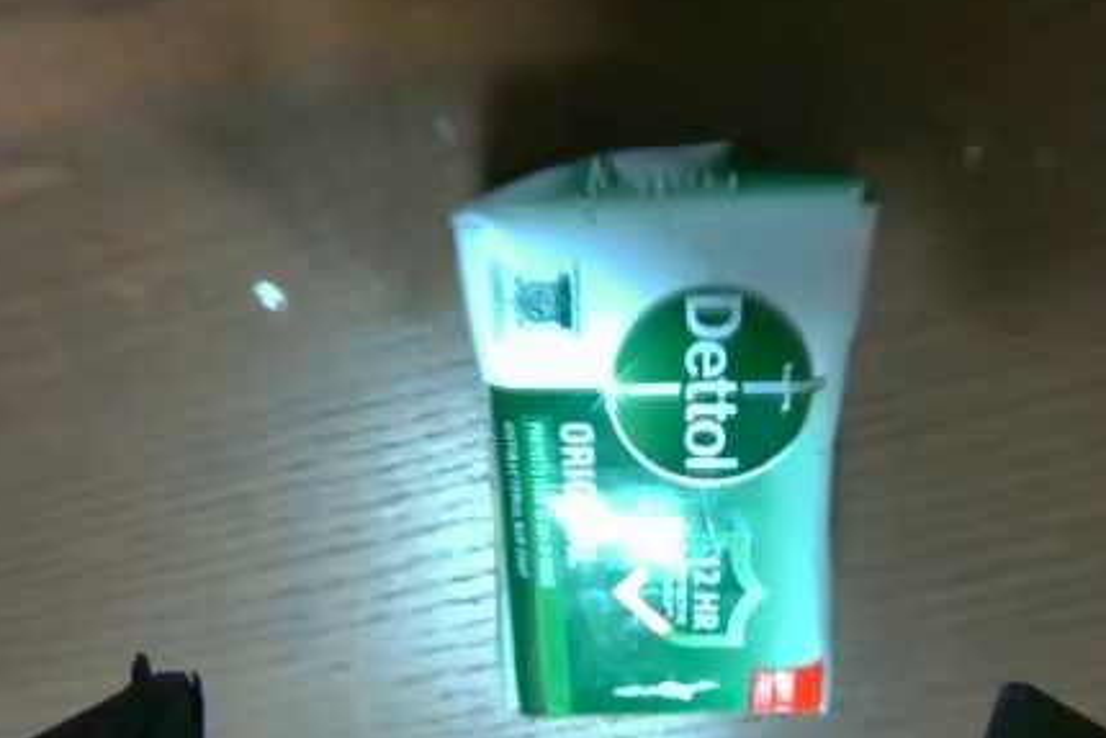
longest dimension the green packet
Answer in cm.
=> 8.6 cm
In the real world, how wide is the green packet? Answer in cm.
=> 4.8 cm
The green packet is how far from the camera? Answer in cm.
=> 10.7 cm
